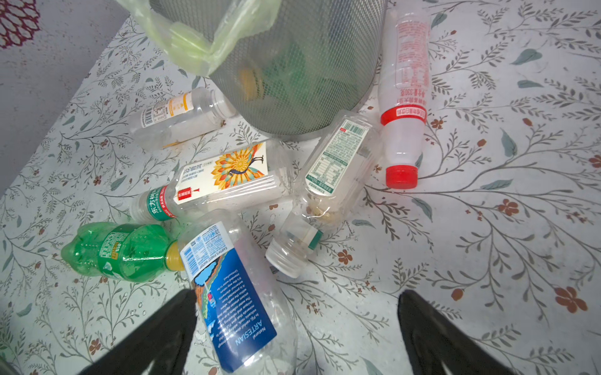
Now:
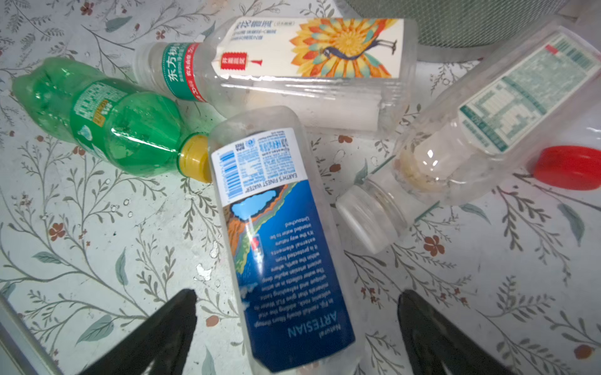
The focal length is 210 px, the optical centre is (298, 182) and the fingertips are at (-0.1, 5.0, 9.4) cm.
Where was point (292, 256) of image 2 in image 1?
[230, 296]
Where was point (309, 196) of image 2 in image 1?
[236, 257]
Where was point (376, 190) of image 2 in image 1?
[282, 237]
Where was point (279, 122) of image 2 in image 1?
[214, 220]
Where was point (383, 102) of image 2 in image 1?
[269, 187]
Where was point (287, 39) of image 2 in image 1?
[210, 172]
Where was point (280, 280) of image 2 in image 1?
[226, 313]
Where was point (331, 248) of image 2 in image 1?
[254, 283]
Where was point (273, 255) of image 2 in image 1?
[220, 299]
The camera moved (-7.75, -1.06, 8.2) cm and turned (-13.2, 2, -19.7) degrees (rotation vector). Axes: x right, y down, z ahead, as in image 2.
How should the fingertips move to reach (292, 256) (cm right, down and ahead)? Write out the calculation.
Match in image 1: (230, 296)
Lens distortion: small
Without the rotation = (230, 296) rotated by (13.2, -2, 19.7) degrees = (203, 214)
Disparity in x = 203 - 292 = -89 px
Pixels from centre = 203 - 298 = -95 px
Depth = (focal length * move right - pixels from centre * move ahead) / disparity = (210 * (-7.75) - (-95) * 8.2) / (-89) = (-1627.5 - (-779)) / (-89) = -848.5 / (-89) = 9.5 cm
Right of the camera: about -0.3 cm
Down from the camera: about 3.2 cm
From the fingertips = (right, down, depth) - fingertips = (-0.3, 3.2, 9.5) - (-0.1, 5.0, 9.4) = (-0.2, -1.8, 0.1) cm
Between the fingers? maybe
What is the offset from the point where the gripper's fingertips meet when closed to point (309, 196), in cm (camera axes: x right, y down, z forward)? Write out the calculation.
Match in image 1: (236, 257)
Lens distortion: small
Without the rotation = (236, 257) rotated by (13.2, -2, 19.7) degrees = (218, 182)
Disparity in x = 218 - 309 = -91 px
Pixels from centre = 218 - 298 = -80 px
Depth = (focal length * move right - pixels from centre * move ahead) / disparity = (210 * (-7.75) - (-80) * 8.2) / (-91) = (-1627.5 - (-656)) / (-91) = -971.5 / (-91) = 10.7 cm
Right of the camera = (x - centre x) * depth / focal length = (309 - 298) * 10.7 / 210 = 0.6 cm
Down from the camera = (y - centre y) * depth / focal length = (196 - 182) * 10.7 / 210 = 0.7 cm
From the fingertips = (right, down, depth) - fingertips = (0.6, 0.7, 10.7) - (-0.1, 5.0, 9.4) = (0.7, -4.3, 1.3) cm
Between the fingers? no
